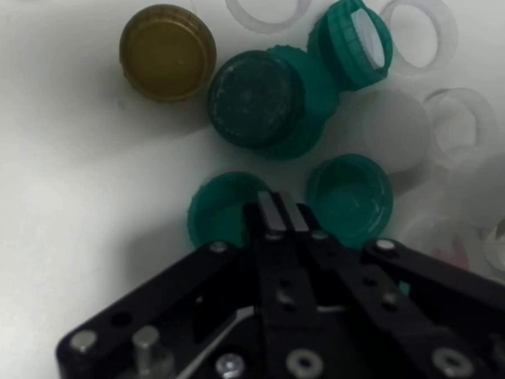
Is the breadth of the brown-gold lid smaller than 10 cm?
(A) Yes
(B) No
A
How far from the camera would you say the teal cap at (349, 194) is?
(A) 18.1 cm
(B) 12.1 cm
A
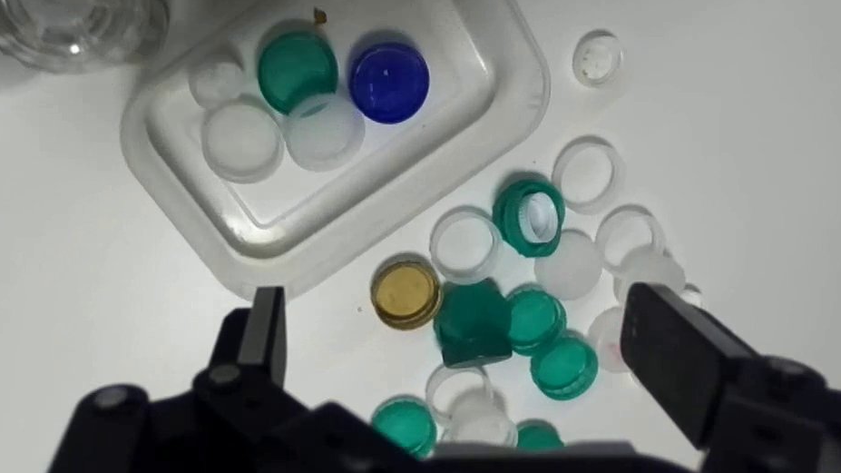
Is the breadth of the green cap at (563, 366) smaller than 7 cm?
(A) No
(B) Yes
B
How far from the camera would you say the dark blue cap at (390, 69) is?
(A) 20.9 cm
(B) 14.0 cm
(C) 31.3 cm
C
